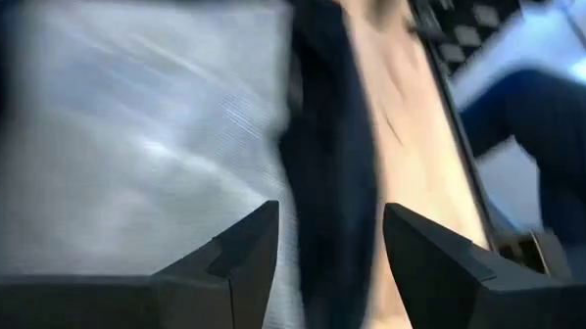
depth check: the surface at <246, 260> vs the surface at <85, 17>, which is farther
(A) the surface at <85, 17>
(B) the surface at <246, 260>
(A)

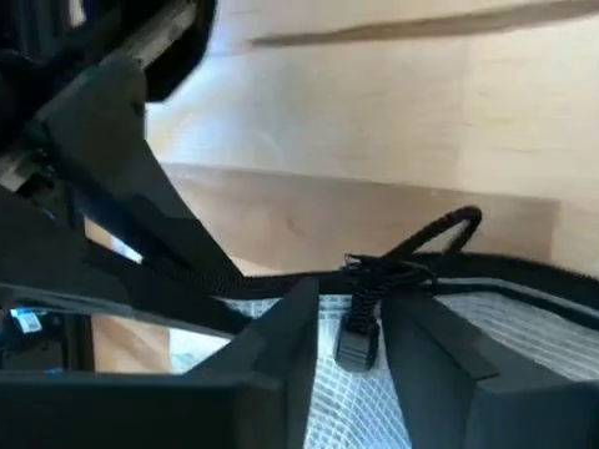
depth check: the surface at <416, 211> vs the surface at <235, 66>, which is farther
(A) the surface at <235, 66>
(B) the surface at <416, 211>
(A)

